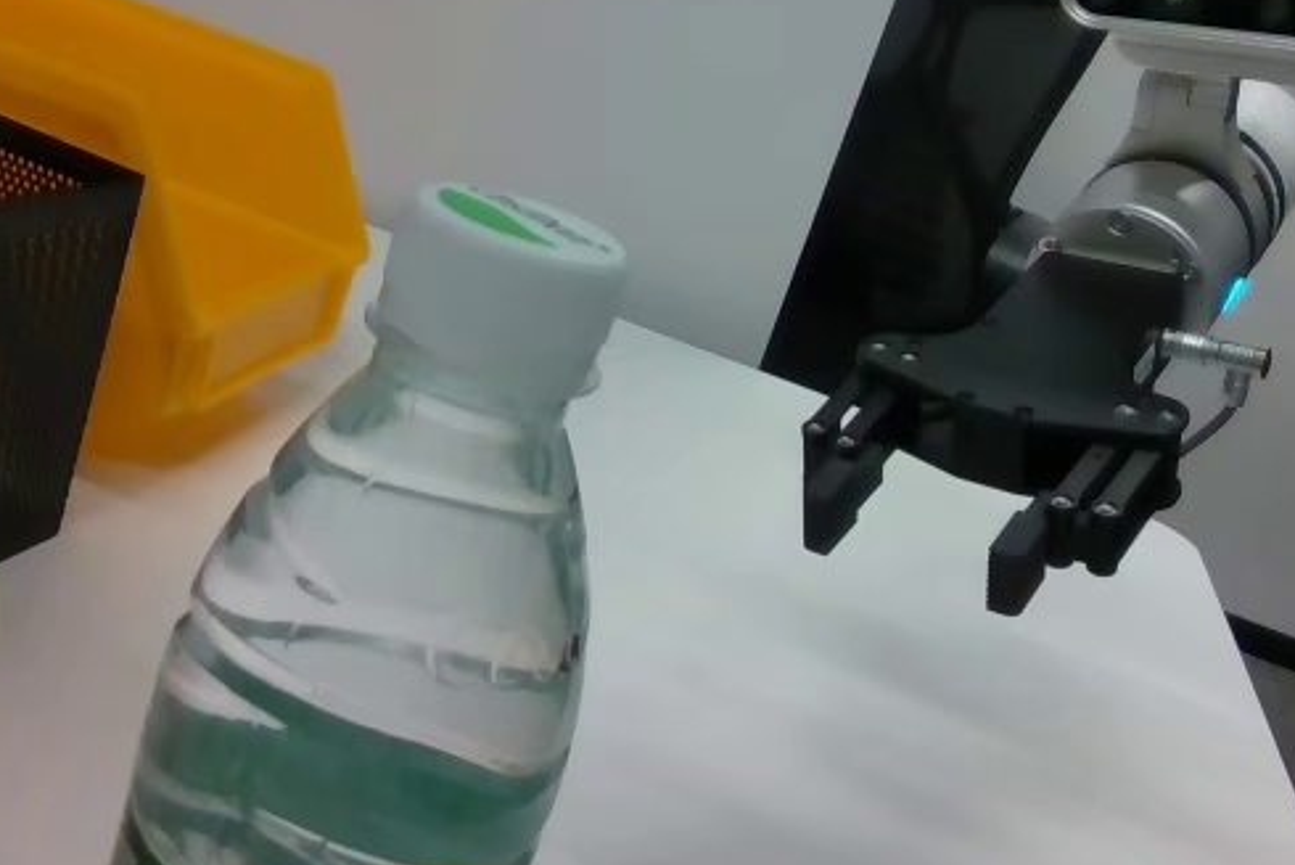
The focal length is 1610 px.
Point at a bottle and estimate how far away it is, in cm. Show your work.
Position in the image: (355, 739)
Edges: (216, 543), (586, 634)
Span in the image = sqrt((586 - 216)^2 + (634 - 543)^2) = 381 px
Actual span: about 5.3 cm
Depth = focal length * actual span / span in the image = 1610 * 5.3 / 381 = 22.4 cm
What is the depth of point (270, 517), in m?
0.218
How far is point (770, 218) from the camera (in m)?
0.877
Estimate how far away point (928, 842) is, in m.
0.449
